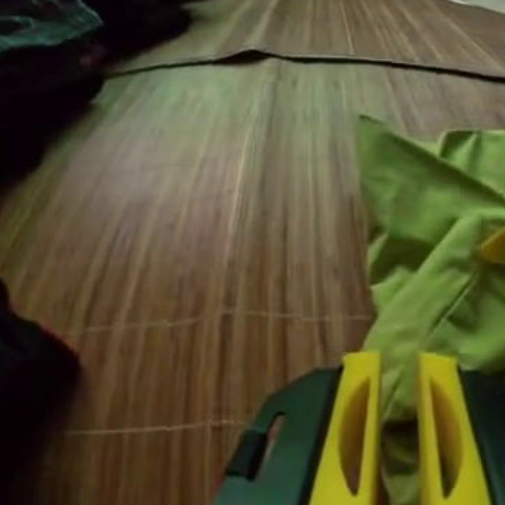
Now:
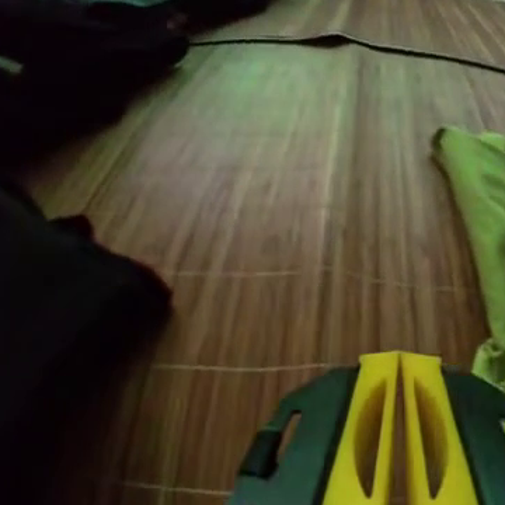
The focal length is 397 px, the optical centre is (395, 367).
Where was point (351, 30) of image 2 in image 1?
[269, 43]
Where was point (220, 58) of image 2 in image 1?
[136, 88]
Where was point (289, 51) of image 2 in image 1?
[205, 72]
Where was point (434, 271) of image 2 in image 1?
[346, 298]
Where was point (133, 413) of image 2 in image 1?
[52, 482]
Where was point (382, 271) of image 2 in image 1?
[289, 305]
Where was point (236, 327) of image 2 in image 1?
[141, 384]
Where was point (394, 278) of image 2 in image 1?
[303, 311]
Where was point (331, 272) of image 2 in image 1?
[236, 313]
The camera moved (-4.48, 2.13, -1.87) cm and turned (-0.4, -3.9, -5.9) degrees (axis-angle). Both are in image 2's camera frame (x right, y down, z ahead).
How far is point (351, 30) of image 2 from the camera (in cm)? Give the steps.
In image 1: (269, 43)
Lens distortion: too large to triangulate
Depth ≈ 58.9 cm
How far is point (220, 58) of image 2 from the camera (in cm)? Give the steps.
In image 1: (136, 88)
Lens distortion: too large to triangulate
Depth ≈ 48.9 cm
